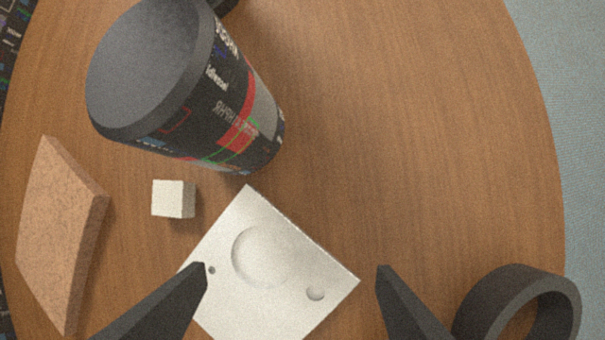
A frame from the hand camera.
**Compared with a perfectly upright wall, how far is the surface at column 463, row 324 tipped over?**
0 degrees

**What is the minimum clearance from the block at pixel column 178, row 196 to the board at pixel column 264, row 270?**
19 millimetres

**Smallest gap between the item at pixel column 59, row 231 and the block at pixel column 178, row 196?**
70 millimetres

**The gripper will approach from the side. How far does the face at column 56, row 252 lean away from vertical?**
90 degrees

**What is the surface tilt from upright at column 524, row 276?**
0 degrees

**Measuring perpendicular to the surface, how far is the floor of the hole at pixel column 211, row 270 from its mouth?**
5 millimetres

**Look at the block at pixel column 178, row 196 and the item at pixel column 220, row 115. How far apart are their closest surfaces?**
22 millimetres

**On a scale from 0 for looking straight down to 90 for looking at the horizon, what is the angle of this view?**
11 degrees

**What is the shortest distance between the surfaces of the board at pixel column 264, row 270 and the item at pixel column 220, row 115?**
7 millimetres

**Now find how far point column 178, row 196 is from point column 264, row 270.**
81 millimetres

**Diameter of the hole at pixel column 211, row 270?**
7 millimetres

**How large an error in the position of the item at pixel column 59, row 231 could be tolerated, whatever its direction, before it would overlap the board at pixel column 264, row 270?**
98 millimetres

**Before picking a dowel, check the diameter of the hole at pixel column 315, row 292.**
13 millimetres

